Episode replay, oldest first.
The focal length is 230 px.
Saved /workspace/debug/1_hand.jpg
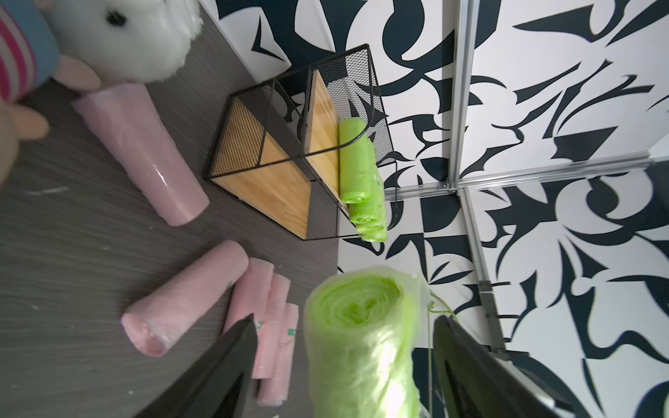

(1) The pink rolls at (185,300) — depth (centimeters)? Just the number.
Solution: 24.8
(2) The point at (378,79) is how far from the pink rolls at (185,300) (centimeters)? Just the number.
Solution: 51.9
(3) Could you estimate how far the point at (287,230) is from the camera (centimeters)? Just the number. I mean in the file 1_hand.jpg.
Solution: 53.4
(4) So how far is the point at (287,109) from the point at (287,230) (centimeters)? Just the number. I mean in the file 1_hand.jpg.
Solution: 28.5
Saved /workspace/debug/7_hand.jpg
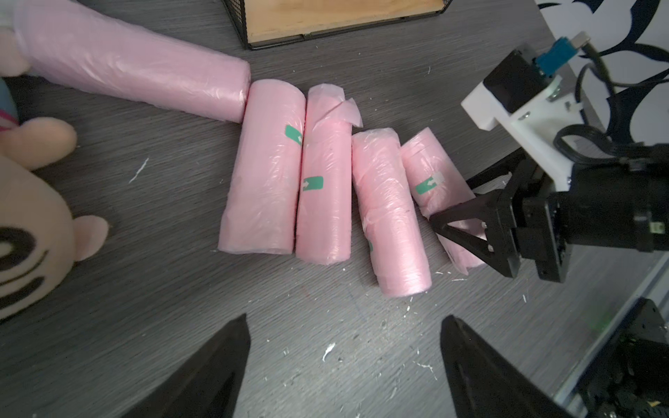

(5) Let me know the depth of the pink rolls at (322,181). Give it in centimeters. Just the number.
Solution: 18.9
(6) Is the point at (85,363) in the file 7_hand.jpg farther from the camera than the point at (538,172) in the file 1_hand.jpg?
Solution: Nope.
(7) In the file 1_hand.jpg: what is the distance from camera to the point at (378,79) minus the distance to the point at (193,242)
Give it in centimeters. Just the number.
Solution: 21.7
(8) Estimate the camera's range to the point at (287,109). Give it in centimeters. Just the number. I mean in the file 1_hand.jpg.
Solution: 58.5
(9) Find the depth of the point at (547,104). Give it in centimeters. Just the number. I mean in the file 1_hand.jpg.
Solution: 56.3
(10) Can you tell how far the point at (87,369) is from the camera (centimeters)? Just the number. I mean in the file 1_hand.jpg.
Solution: 20.4
